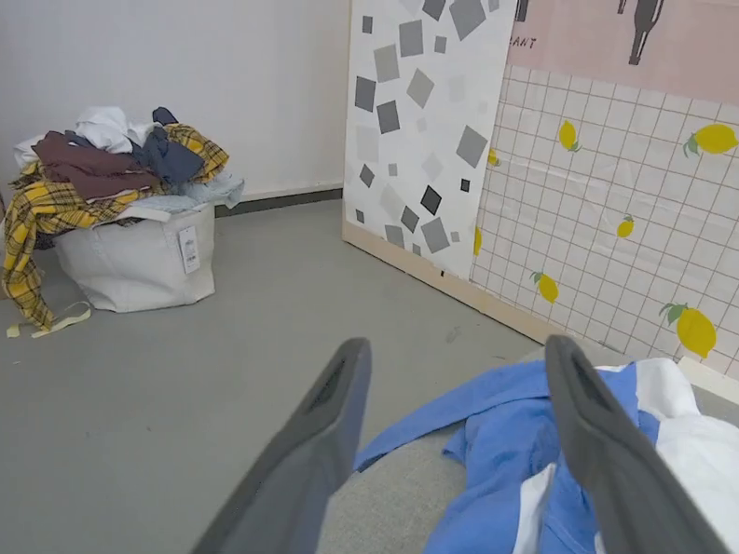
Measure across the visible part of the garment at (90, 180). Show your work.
True size ≈ 10.8 cm
Opposite edges: (85, 198), (100, 149)
Size in pixels = √((100 − 85)² + (198 − 149)²) = 51 px
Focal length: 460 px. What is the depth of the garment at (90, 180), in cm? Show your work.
Distance from the camera = focal length × true size / size in pixels = 460 × 10.8 / 51 = 97.4 cm
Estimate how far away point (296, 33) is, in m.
1.61
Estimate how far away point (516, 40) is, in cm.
100.6
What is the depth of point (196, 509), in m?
0.74
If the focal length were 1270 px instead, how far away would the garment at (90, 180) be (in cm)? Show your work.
Distance from the camera = focal length × true size / size in pixels = 1270 × 10.8 / 51 = 268.9 cm
